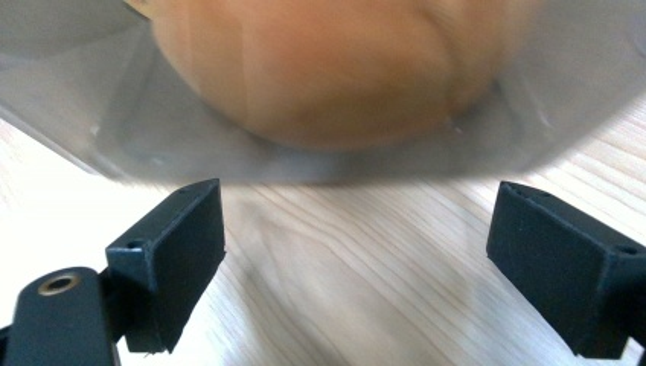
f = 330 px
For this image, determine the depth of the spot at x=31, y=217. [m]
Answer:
Roughly 0.125 m.
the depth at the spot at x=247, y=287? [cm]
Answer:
Maybe 11.0 cm.
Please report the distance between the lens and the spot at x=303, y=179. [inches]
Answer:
Its depth is about 5.1 in.
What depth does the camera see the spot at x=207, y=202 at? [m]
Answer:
Looks like 0.080 m.
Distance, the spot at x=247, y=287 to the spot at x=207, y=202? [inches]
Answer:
Somewhere around 1.7 in.
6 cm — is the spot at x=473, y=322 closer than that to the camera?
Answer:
No.
